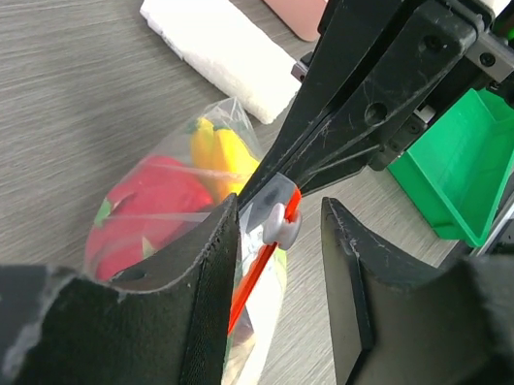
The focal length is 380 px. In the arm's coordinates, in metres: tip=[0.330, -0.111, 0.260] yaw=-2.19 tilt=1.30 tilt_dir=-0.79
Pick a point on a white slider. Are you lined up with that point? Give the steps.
White slider: at (283, 221)
Where the gripper would land if it went straight down: (144, 258)
Offset right in the image ≈ 0.005 m
Offset up in the image ≈ -0.007 m (measured in the arm's xy plane; from this camera angle, the point appears above the landing spot)
Image right, in the arm's axes = (cos(yaw), sin(yaw)) = (cos(-2.19), sin(-2.19)) = (-0.580, -0.814)
Image up, in the arm's axes = (-sin(yaw), cos(yaw)) = (0.814, -0.580)
Move = offset right * image right + offset up * image up = 0.005 * (-0.580, -0.814) + (-0.007) * (0.814, -0.580) = (-0.009, 0.000) m
Goal = tip + move = (0.330, -0.111) + (-0.009, 0.000) = (0.321, -0.111) m
Distance to move = sqrt((-0.009)^2 + 0.000^2) = 0.009 m
Lined up (within 0.02 m)? 0.009 < 0.02, so yes
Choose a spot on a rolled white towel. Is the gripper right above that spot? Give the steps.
Rolled white towel: at (218, 40)
Where the gripper would land if it went straight down: (144, 258)
Offset right in the image ≈ 0.033 m
Offset up in the image ≈ 0.217 m
Image right, in the arm's axes = (cos(yaw), sin(yaw)) = (cos(-2.19), sin(-2.19)) = (-0.580, -0.814)
Image up, in the arm's axes = (-sin(yaw), cos(yaw)) = (0.814, -0.580)
Move = offset right * image right + offset up * image up = 0.033 * (-0.580, -0.814) + 0.217 * (0.814, -0.580) = (0.157, -0.153) m
Goal = tip + move = (0.330, -0.111) + (0.157, -0.153) = (0.487, -0.264) m
Distance to move = sqrt(0.157^2 + (-0.153)^2) = 0.219 m
Lined up (within 0.02 m)? 0.219 >= 0.02, so no
